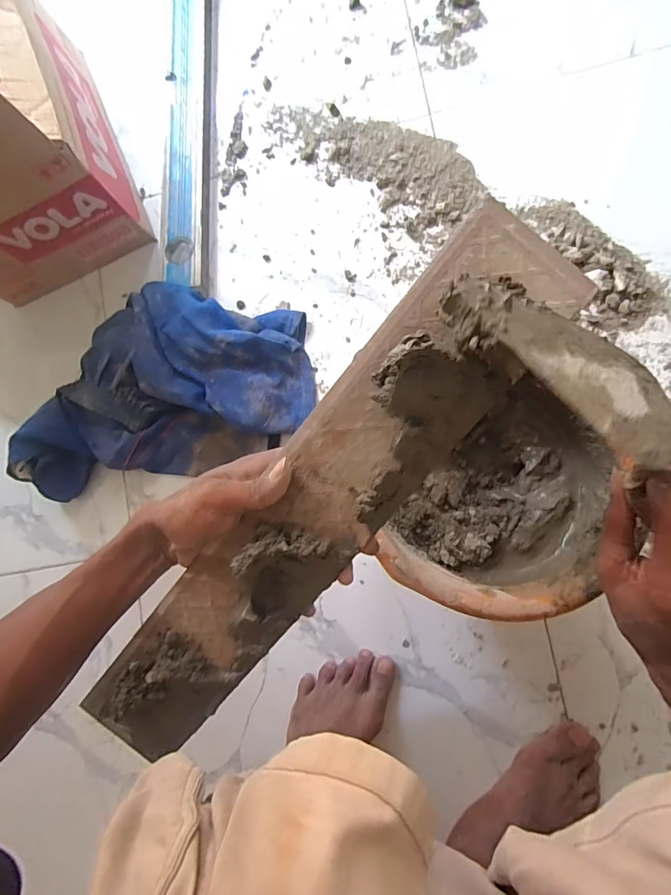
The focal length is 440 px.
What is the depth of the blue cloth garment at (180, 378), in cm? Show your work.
Edges: (7, 442), (315, 378)
Real size ≈ 41.1 cm
Apparent size = √((315 - 7)² + (442 - 378)²) = 315 px
Distance from the camera = focal length × real size / apparent size = 440 × 41.1 / 315 = 57.4 cm
